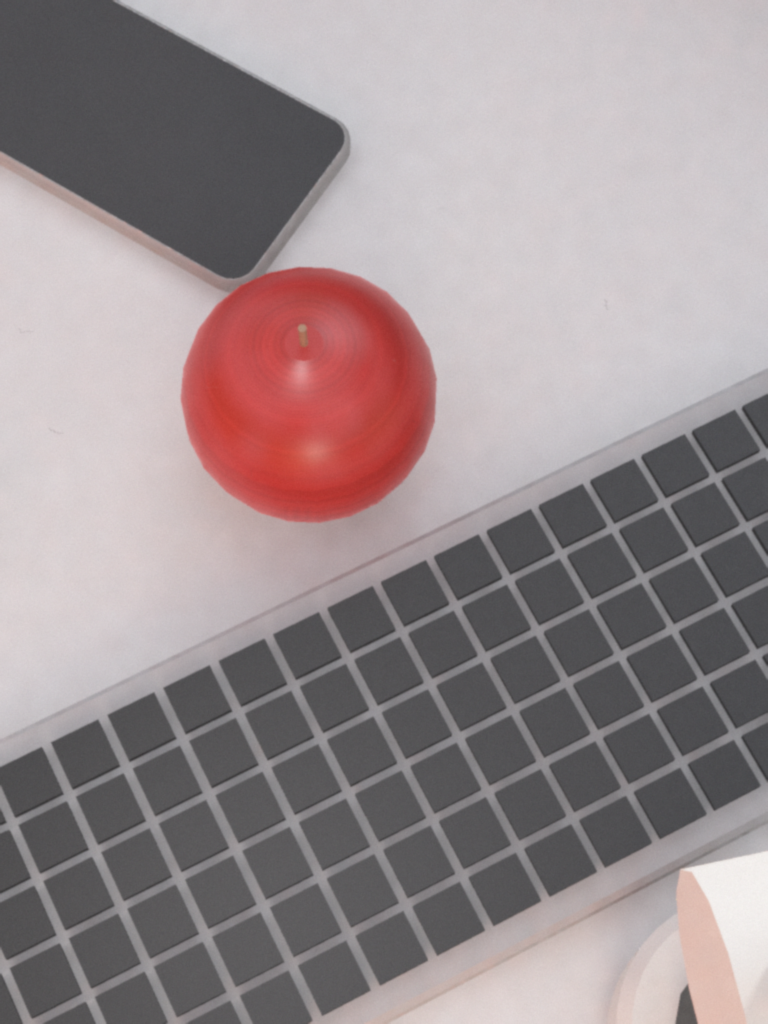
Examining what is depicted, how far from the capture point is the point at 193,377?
1.910 ft

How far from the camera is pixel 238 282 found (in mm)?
650

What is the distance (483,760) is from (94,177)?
24.8 centimetres

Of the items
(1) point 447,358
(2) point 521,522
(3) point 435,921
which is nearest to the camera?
(3) point 435,921

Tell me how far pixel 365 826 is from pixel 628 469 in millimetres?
143

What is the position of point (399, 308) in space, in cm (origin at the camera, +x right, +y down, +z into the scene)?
(0.5, -6.3, 59.1)

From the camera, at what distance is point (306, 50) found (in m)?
0.692

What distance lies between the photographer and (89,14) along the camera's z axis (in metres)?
0.688

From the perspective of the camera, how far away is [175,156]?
667 millimetres

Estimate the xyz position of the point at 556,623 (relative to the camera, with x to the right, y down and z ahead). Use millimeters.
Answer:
(54, 35, 599)

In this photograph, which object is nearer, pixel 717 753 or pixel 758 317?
pixel 717 753

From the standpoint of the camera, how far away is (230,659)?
1.944 feet

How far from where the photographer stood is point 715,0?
69.8 centimetres

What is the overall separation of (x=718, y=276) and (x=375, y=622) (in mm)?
177

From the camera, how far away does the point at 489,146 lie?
0.677 meters

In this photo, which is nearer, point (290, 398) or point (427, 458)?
point (290, 398)

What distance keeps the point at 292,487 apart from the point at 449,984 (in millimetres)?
155
